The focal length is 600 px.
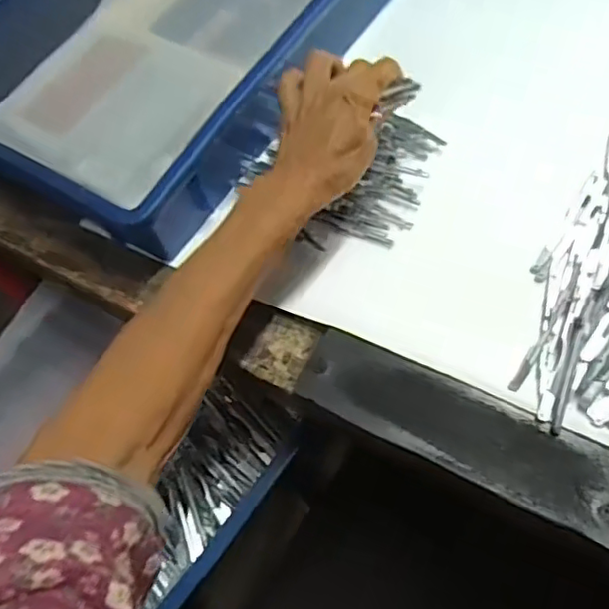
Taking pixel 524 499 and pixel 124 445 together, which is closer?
pixel 124 445

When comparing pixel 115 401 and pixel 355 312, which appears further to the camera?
pixel 355 312

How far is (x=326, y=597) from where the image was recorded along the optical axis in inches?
19.07

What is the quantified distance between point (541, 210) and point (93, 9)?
1.584ft

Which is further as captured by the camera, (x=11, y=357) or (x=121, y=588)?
(x=11, y=357)

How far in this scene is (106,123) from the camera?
1.786ft

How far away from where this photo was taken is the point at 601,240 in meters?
0.420

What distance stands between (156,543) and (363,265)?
0.248 metres

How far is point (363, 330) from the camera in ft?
1.353

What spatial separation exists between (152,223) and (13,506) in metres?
0.223

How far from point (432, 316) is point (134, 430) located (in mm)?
221

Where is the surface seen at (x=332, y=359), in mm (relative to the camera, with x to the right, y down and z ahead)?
(20, 38, 397)

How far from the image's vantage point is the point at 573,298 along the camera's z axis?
39.4 centimetres

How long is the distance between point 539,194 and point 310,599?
371 millimetres

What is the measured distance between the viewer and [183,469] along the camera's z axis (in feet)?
1.691

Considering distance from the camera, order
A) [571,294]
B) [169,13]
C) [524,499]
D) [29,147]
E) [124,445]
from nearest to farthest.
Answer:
[124,445] < [524,499] < [571,294] < [29,147] < [169,13]

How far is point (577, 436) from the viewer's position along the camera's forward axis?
0.349 metres

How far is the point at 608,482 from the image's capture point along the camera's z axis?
33.2cm

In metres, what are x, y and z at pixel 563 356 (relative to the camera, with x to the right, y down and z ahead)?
(0.167, 0.034, 0.372)

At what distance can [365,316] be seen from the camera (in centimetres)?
41.9

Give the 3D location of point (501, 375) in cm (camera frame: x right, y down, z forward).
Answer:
(12.8, 4.7, 38.0)

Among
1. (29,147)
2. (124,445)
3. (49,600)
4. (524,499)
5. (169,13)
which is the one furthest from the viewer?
(169,13)

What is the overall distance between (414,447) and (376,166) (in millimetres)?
221
